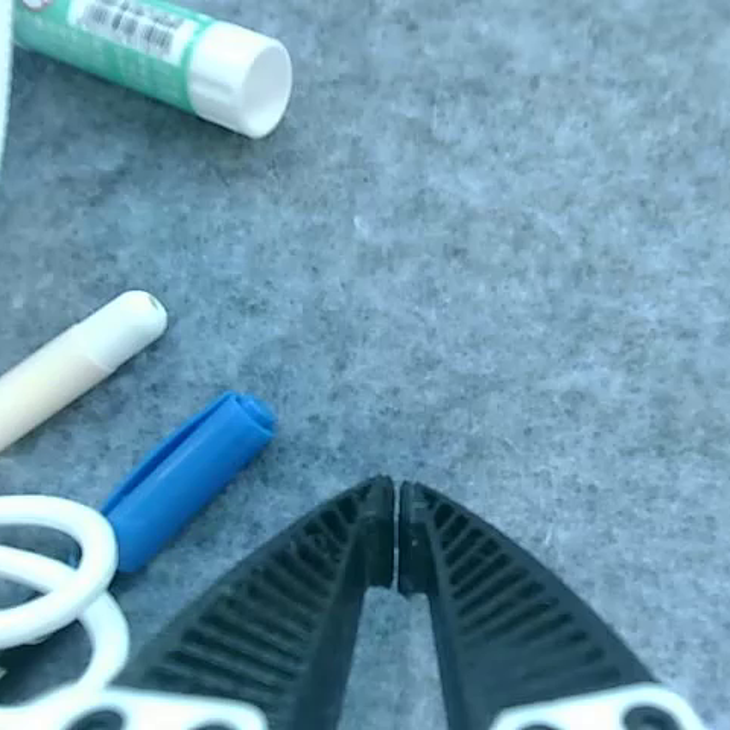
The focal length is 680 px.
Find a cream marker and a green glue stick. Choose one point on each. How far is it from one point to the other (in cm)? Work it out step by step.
Cream marker: at (44, 382), depth ≈ 14.0 cm
Green glue stick: at (152, 52), depth ≈ 14.0 cm
Difference in the image plane ≈ 7.1 cm
Depth difference = 14.0 − 14.0 = 0.0 cm
Distance = √(difference in the image plane² + depth difference²) = √(7.1² + 0.0²) = 7.1 cm
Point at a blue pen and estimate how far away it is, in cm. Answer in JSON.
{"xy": [183, 476], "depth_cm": 13.5}
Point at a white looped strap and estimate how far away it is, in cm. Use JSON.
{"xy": [14, 571], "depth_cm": 12.8}
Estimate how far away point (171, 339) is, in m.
0.148
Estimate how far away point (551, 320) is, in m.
0.141
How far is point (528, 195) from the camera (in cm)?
14.6
